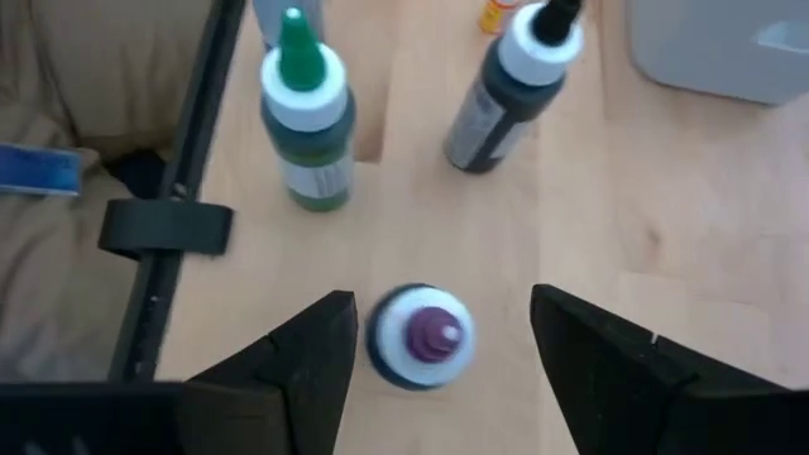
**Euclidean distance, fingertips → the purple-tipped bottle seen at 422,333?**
0.4 inches

